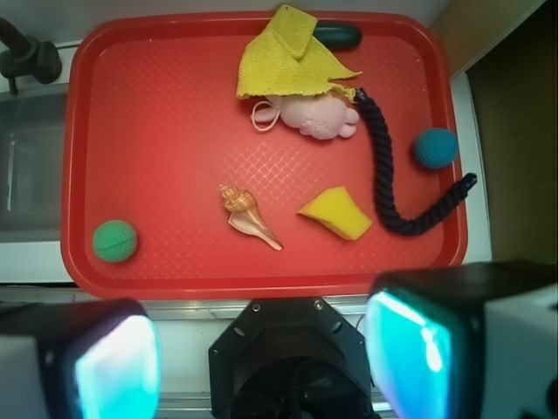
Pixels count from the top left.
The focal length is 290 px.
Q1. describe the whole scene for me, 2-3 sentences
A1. A red tray sits next to what looks like a sink, with a yellow cloth partly covering a pink toy and a dark rounded object near the top edge. A spiral shell and a yellow chunk lie near the middle, with a green ball on the left and a blue ball and dark twisted rope on the right. The gripper shows at the bottom, with a glowing blue-lit finger on each side.

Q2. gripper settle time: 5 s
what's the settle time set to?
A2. 5 s

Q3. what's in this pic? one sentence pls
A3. A wrist or gripper camera looks down at a red tray holding a seashell, two balls, a dark rope, a yellow cloth and a few other small items.

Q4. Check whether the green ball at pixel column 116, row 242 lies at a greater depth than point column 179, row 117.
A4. Nope.

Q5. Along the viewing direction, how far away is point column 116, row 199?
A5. The depth of point column 116, row 199 is 29.4 centimeters.

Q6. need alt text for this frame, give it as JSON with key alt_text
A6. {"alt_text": "Red tray with assorted small objects, seen from above by a gripper camera"}

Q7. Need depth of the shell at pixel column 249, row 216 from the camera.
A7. The camera sees the shell at pixel column 249, row 216 at a depth of 27.3 centimeters.

